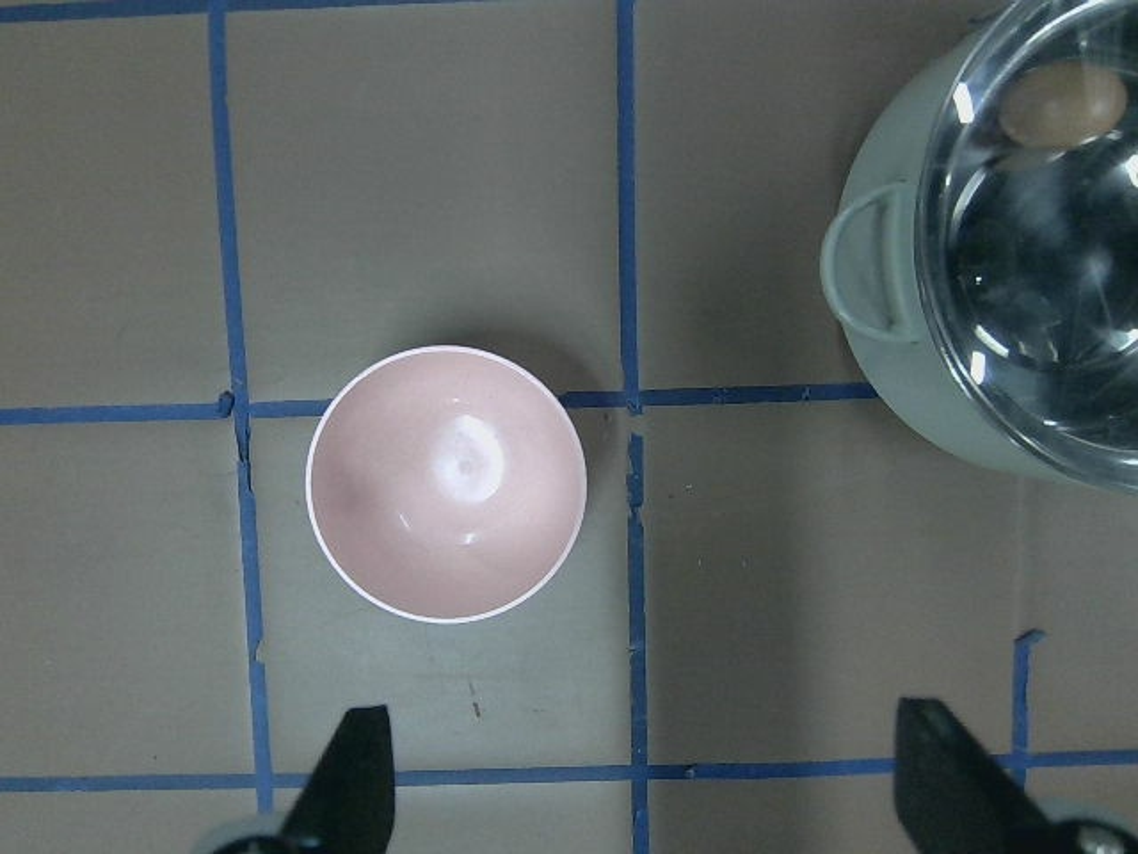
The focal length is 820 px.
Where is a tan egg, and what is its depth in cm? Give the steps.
Location: (1060, 105)
Edge pixels: (1062, 63), (1062, 148)
Size in the image = 148 − 63 = 85 px
Real size ≈ 4.3 cm
Depth = focal length × real size ÷ size in the image = 820 × 4.3 ÷ 85 = 41.5 cm
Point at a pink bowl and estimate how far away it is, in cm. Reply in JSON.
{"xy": [445, 479], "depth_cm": 49.9}
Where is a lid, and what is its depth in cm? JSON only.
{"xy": [1028, 182], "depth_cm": 44.4}
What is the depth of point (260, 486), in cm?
50.7
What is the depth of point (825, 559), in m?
0.51
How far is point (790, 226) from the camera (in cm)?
49.0
